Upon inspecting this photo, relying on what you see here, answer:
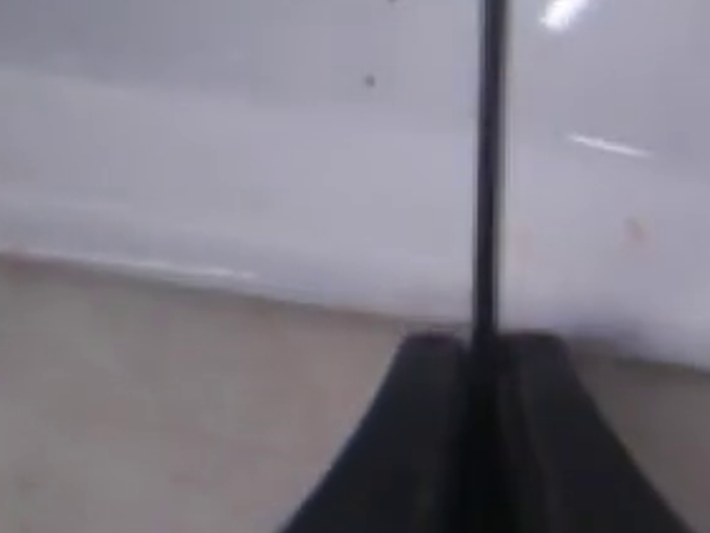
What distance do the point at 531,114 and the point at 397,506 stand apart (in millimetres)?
58

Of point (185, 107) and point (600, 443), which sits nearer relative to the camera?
point (600, 443)

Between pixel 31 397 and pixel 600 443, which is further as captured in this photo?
pixel 31 397

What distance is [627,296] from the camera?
13.5 centimetres

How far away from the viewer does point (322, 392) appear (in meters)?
0.14

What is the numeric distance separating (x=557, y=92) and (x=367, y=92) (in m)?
0.02

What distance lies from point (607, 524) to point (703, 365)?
0.06 meters

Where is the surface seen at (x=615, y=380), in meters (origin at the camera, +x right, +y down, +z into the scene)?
(0.030, 0.013, 0.145)

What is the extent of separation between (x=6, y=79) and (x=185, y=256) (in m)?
0.03

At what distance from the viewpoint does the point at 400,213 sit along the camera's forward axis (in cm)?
13.3

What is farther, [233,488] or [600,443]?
[233,488]

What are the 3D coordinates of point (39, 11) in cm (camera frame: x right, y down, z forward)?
(-3.2, -2.6, 12.8)

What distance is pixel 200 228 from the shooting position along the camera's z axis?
0.13m

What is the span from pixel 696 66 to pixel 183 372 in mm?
66

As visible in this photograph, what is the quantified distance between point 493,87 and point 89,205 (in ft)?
0.14

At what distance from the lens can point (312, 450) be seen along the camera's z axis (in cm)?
14.7

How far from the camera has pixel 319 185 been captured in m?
0.13

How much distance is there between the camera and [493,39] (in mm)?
130

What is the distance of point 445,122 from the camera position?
0.13 metres

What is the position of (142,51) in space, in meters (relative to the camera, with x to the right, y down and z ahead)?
(-0.022, -0.022, 0.130)

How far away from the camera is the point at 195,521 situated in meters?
0.15
